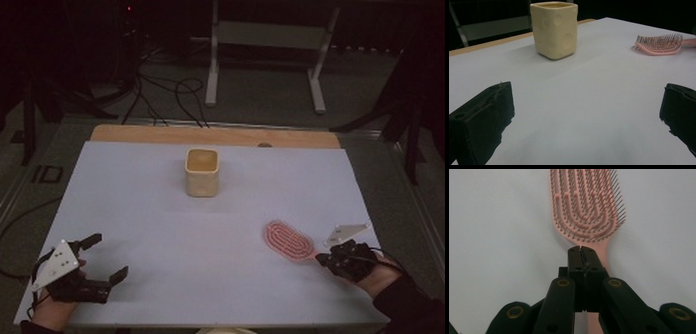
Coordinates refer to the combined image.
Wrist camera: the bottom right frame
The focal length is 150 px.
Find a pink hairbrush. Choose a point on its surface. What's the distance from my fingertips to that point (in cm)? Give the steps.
Where the fingertips would meet: pixel (577, 260), depth ~ 11.2 cm
Pink hairbrush: pixel (587, 207), depth ~ 15.8 cm
Ahead = object depth - fingertip depth = 15.8 - 11.2 = 4.6 cm
Right of the fingertips ~ 1.4 cm
Down from the fingertips ~ -5.3 cm
Straight-line distance = sqrt(ahead**2 + right**2 + down**2) = sqrt(4.6**2 + 1.4**2 + (-5.3)**2) = 7.2 cm
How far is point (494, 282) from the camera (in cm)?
14.4
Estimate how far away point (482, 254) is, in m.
0.15
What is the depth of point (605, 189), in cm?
16.4
